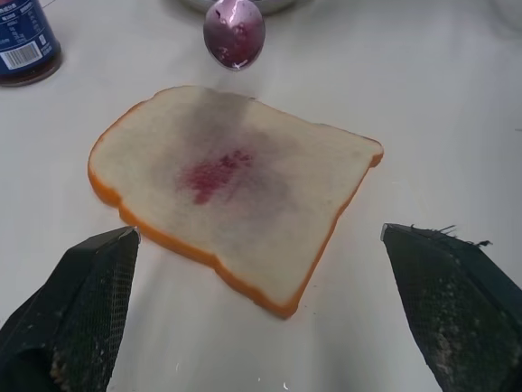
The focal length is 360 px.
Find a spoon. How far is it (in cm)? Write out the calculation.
Position in the image: (234, 27)
Opposite edges: (212, 6), (257, 56)
Apparent span = √((257 − 212)² + (56 − 6)²) = 67 px
Physical span ≈ 2.8 cm
Depth = focal length × physical span ÷ apparent span = 360 × 2.8 ÷ 67 = 15.0 cm
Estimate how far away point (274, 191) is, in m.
0.176
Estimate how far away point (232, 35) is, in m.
0.152
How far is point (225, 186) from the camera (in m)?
0.178
